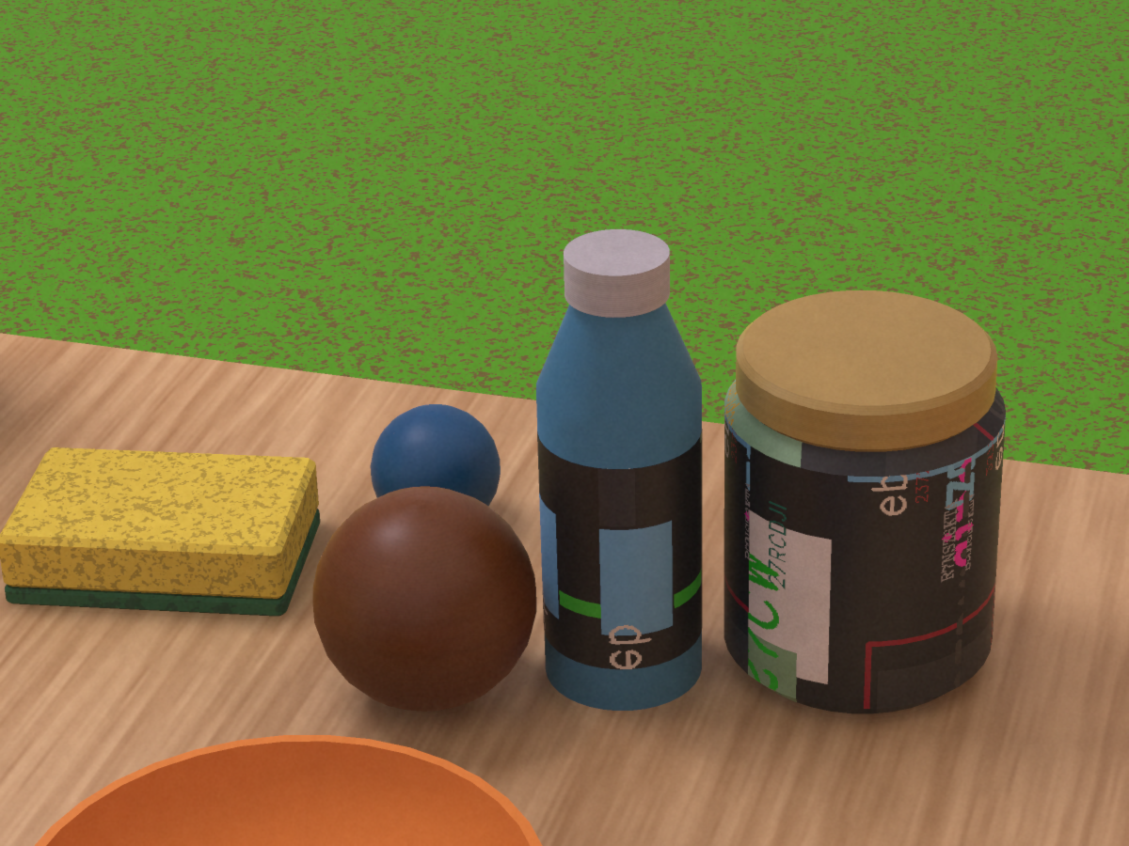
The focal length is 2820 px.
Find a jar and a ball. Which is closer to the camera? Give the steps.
Jar: pixel (862, 500), depth ≈ 79.8 cm
Ball: pixel (437, 453), depth ≈ 91.0 cm
Compare the depths: 79.8 < 91.0
Answer: jar
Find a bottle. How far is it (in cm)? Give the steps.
Position in the image: (620, 482)
Edges: (619, 229), (619, 710)
Apparent span = 710 - 229 = 481 px
Physical span ≈ 14.6 cm
Depth = focal length * physical span / apparent span = 2820 * 14.6 / 481 = 85.6 cm
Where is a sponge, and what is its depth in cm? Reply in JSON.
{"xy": [161, 531], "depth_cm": 89.3}
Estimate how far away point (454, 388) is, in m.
2.484
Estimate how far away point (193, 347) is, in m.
2.564
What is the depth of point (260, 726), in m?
0.843
